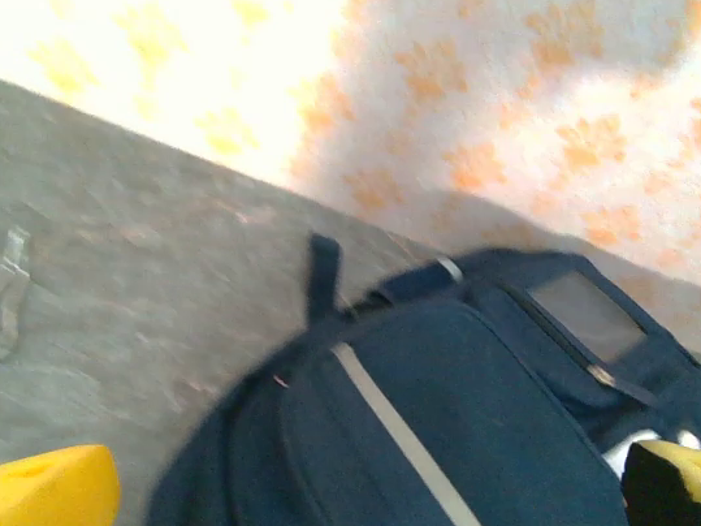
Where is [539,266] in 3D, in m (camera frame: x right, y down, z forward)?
(0.158, 0.003, 0.424)

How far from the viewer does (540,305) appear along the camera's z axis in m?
0.389

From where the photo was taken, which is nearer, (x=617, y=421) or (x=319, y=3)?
(x=617, y=421)

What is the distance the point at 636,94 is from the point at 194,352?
372 mm

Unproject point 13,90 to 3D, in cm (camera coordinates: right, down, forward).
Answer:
(-29.8, -15.2, 45.9)

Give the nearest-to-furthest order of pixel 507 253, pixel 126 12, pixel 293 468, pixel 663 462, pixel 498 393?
pixel 663 462 → pixel 293 468 → pixel 498 393 → pixel 126 12 → pixel 507 253

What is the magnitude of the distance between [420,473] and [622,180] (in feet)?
1.059

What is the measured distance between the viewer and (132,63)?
0.431 metres

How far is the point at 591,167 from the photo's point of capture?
0.426 meters

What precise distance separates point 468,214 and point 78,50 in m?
0.365

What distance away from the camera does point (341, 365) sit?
278 millimetres

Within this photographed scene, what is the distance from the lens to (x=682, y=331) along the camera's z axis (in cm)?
54.5

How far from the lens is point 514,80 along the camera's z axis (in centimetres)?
38.5

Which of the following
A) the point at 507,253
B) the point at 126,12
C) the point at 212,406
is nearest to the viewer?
the point at 212,406

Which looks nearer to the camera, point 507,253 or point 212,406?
point 212,406

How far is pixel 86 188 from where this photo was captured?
0.419m

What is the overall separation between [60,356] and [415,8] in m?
0.334

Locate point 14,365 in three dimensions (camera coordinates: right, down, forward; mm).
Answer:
(-209, 64, 318)

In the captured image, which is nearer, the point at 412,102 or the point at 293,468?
the point at 293,468

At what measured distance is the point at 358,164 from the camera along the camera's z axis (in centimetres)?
46.4

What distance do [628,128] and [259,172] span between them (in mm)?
317

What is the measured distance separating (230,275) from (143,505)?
0.586ft

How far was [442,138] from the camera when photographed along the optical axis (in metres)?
0.432
